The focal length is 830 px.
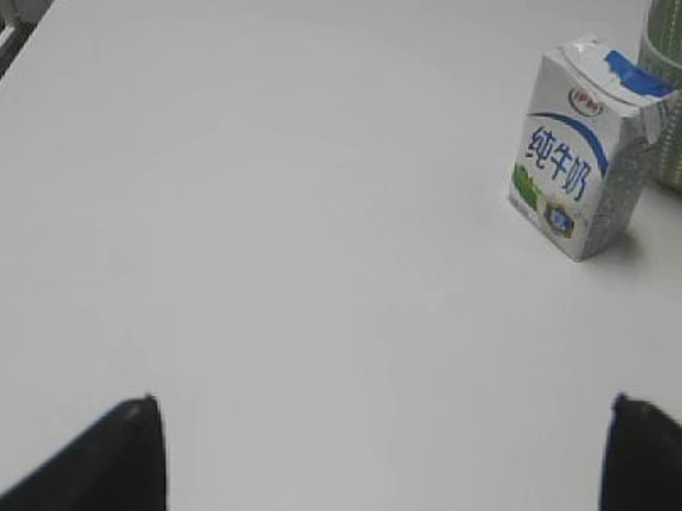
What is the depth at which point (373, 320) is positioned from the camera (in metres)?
0.446

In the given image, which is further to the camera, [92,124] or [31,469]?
[92,124]

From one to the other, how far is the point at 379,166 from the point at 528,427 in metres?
0.204

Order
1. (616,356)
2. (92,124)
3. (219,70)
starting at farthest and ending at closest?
(219,70)
(92,124)
(616,356)

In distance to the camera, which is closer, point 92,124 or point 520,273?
point 520,273

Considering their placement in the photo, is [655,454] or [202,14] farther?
[202,14]

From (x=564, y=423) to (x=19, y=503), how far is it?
349 millimetres

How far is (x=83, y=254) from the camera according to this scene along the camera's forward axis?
477 mm

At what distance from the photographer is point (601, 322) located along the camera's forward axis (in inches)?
17.60

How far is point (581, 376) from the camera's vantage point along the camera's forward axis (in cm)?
42.2

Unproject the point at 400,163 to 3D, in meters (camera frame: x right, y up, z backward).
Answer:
(0.039, 0.060, -0.537)

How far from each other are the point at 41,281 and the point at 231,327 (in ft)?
0.362

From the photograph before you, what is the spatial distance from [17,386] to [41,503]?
35.2 centimetres

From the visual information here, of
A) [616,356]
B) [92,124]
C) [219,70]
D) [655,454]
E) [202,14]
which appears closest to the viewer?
[655,454]

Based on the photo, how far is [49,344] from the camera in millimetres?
433

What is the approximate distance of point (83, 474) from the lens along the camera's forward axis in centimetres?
9.5

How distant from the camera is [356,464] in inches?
15.23

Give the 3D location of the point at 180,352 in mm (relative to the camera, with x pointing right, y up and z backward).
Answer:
(-82, -50, -430)

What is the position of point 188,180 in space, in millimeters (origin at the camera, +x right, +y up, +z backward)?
(-95, 47, -522)

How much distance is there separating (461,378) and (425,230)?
0.348 feet

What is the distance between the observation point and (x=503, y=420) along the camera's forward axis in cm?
40.4

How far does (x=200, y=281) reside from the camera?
1.522ft

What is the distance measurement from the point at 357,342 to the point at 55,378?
0.152 meters
